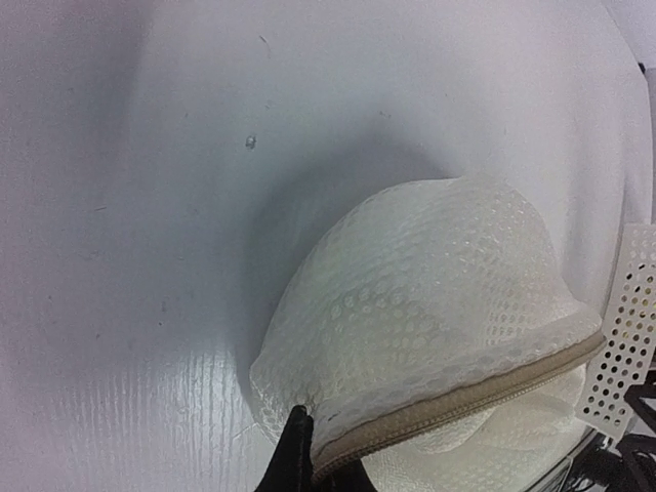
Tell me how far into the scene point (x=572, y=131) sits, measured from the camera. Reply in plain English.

The range from the camera to point (x=572, y=131) is 24.6 cm.

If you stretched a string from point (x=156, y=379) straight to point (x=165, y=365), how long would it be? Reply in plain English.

The distance of point (x=156, y=379) from point (x=165, y=365) is about 0.7 cm.

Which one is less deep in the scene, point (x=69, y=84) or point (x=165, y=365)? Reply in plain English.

From the camera's viewpoint, the closer of point (x=69, y=84) and point (x=165, y=365) is point (x=69, y=84).

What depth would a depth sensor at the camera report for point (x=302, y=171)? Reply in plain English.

The estimated depth of point (x=302, y=171) from the camera is 13.4 cm.

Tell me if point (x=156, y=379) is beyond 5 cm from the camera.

yes

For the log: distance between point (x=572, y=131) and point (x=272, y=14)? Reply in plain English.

From point (x=572, y=131) to point (x=272, y=14) it is 27.5 cm.

